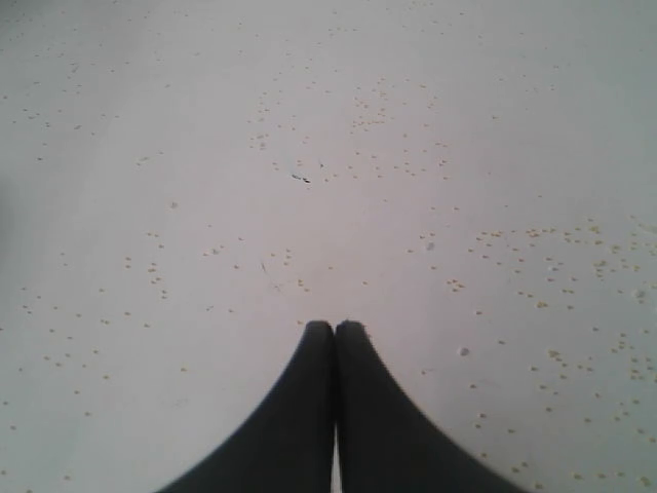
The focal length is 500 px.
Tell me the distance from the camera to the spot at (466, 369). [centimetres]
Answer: Around 23.0 centimeters
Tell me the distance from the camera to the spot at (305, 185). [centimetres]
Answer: Around 31.9 centimeters
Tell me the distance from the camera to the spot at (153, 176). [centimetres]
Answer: Around 34.1 centimeters
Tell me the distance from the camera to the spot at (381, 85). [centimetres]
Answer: Around 38.1 centimeters
